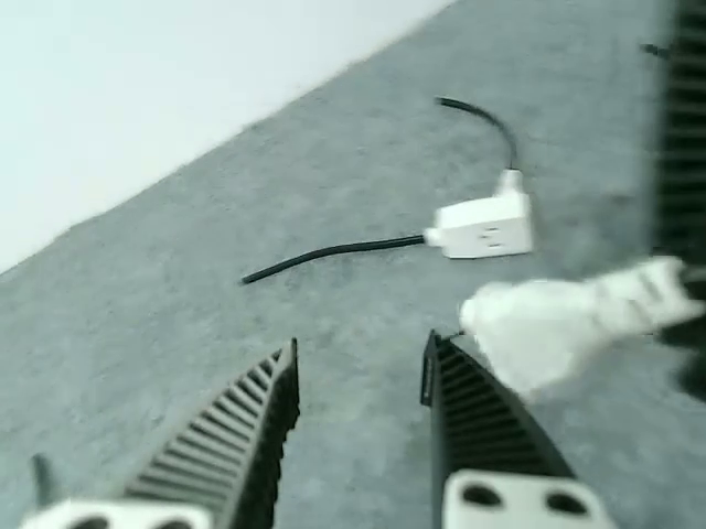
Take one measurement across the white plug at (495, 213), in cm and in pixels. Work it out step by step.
Real size ≈ 5.2 cm
Edge pixels: (435, 219), (529, 210)
Size in pixels = sqrt((529 - 435)^2 + (219 - 210)^2) = 94 px
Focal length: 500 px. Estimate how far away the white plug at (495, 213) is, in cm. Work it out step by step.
Distance = focal length * real size / size in pixels = 500 * 5.2 / 94 = 27.7 cm
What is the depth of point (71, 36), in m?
0.38
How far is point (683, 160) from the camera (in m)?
0.09
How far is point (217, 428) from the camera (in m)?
0.09
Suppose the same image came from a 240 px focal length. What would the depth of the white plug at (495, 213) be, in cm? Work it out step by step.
Distance = focal length * real size / size in pixels = 240 * 5.2 / 94 = 13.3 cm
